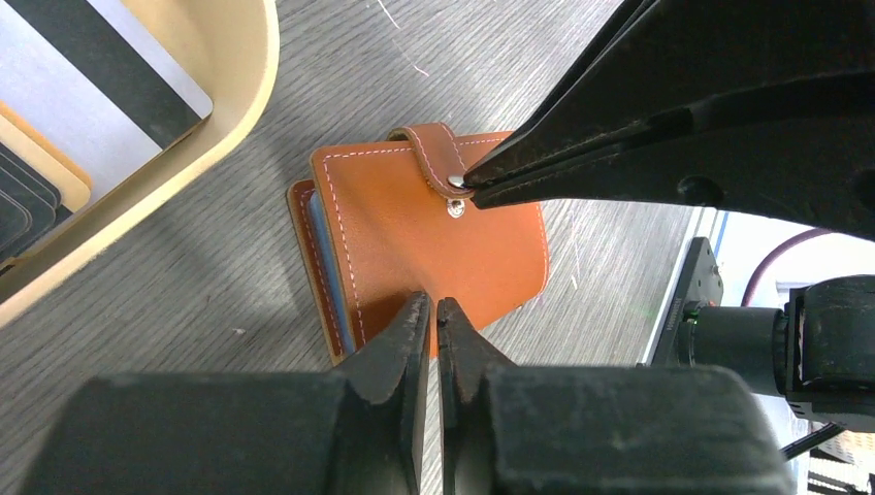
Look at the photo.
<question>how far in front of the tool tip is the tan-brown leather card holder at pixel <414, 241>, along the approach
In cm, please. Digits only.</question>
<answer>1.5</answer>
